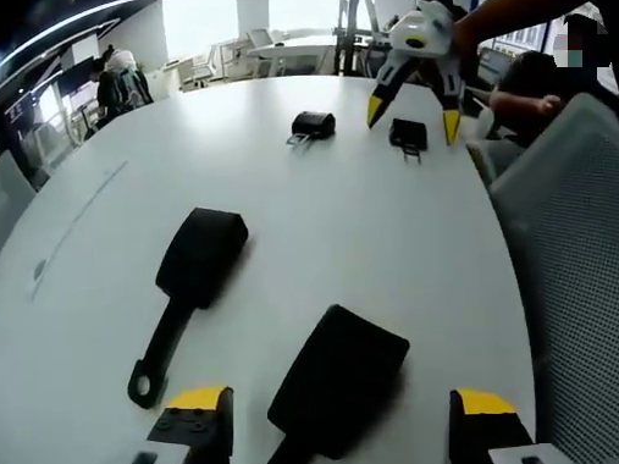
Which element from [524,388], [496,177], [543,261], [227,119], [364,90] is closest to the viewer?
[524,388]

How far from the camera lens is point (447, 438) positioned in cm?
9.6

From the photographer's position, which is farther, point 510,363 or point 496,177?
point 496,177

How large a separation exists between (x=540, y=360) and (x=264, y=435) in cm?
21.3

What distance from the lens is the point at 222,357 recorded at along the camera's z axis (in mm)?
146

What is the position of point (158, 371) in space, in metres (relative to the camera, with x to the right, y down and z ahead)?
(-0.107, 0.089, 0.136)

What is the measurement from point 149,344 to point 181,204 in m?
0.16

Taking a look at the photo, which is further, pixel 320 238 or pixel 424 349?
pixel 320 238

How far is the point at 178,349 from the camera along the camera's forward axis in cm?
15.0

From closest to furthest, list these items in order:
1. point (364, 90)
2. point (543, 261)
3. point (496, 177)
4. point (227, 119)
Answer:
point (543, 261), point (496, 177), point (227, 119), point (364, 90)

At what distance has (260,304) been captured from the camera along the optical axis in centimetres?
17.1

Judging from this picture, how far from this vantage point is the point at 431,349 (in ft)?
0.45

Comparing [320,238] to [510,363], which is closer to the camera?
[510,363]

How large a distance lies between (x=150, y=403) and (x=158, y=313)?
7.1 centimetres

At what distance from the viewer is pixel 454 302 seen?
0.519ft

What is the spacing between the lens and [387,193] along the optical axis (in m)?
0.24

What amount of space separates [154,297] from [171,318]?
0.04 m

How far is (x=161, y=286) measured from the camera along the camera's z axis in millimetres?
164

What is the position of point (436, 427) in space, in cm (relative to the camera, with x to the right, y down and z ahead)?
(7.0, 11.0, 10.3)

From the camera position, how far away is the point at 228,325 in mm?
161

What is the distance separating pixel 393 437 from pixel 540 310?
0.17 meters

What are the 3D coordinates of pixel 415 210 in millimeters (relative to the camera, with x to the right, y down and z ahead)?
(97, -21, 223)

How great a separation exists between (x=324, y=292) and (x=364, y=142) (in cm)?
22.1
